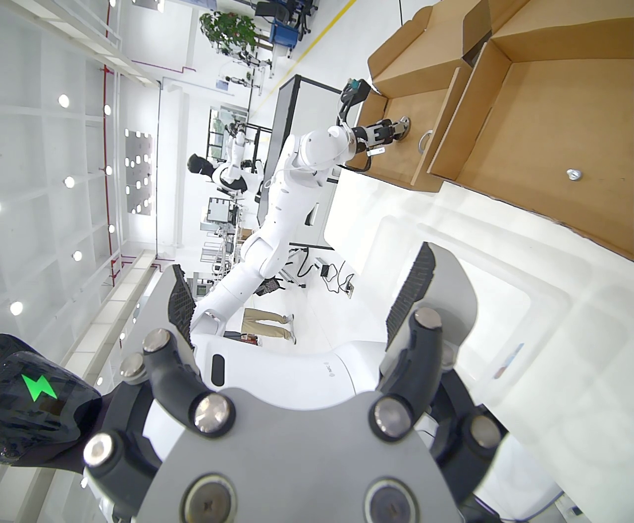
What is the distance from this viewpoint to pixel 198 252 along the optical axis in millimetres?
5667

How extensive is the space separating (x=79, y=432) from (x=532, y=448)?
68.0cm

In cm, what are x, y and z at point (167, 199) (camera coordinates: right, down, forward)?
(-313.4, -125.8, 539.9)

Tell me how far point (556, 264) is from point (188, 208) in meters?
6.078

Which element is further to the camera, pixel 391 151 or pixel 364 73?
pixel 364 73

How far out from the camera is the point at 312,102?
948 millimetres

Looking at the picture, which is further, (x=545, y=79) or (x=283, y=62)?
(x=283, y=62)

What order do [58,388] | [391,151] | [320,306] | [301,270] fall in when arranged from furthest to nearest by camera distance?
[301,270] → [320,306] → [391,151] → [58,388]

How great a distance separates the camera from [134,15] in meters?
3.985

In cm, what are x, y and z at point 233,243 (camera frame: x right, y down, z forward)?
(-119.5, -17.1, 396.0)

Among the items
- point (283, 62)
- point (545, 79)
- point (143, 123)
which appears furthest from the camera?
point (143, 123)

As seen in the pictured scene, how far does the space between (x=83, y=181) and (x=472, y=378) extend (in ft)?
19.289

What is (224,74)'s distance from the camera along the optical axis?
187.31 inches

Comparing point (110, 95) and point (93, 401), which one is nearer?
point (93, 401)

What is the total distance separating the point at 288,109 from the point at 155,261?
234.79 inches

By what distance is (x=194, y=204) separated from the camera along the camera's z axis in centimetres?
543.5

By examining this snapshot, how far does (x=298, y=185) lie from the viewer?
52.4cm

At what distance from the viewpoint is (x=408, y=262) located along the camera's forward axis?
530 millimetres

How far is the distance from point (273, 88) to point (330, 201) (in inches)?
180.00

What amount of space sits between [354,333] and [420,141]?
1875mm

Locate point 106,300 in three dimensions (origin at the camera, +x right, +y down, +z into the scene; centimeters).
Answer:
(-420.6, 98.4, 496.7)

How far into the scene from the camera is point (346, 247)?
2.626 feet

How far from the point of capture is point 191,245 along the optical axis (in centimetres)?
576.2
